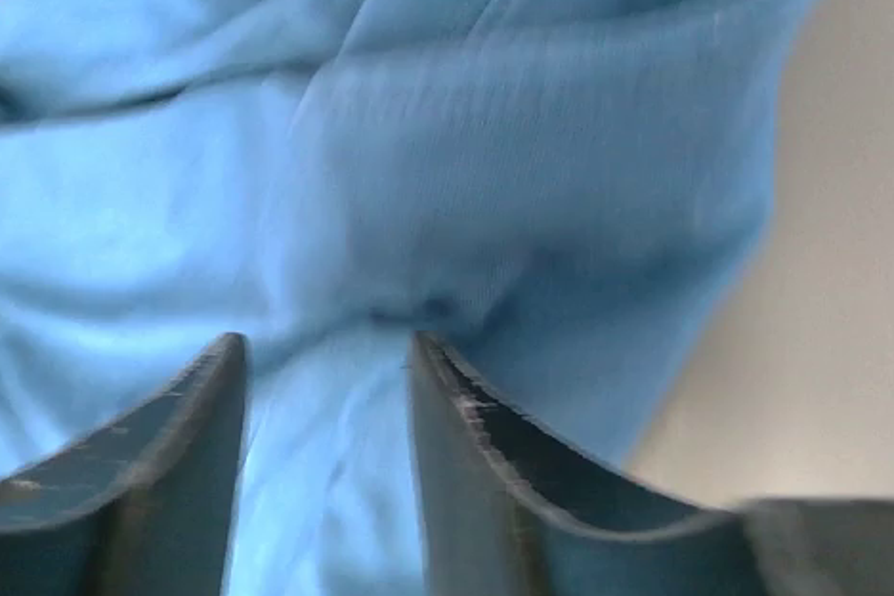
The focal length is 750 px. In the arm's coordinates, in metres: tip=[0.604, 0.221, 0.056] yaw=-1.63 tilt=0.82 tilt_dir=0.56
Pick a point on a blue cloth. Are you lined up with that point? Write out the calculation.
Blue cloth: pixel (442, 75)
Where the gripper would land if it went straight down: (341, 338)
Error right in the picture ≈ 0.022 m
Error up in the picture ≈ 0.053 m
Picture right, in the arm's axes = (cos(yaw), sin(yaw)) = (cos(-1.63), sin(-1.63)) = (-0.059, -0.998)
Picture up, in the arm's axes = (-sin(yaw), cos(yaw)) = (0.998, -0.059)
Move = error right * picture right + error up * picture up = 0.022 * (-0.059, -0.998) + 0.053 * (0.998, -0.059) = (0.052, -0.025) m
Target = tip + move = (0.604, 0.221) + (0.052, -0.025) = (0.656, 0.196) m
Distance to move = sqrt(0.052^2 + (-0.025)^2) = 0.058 m
Lined up (within 0.02 m)? 0.058 >= 0.02, so no
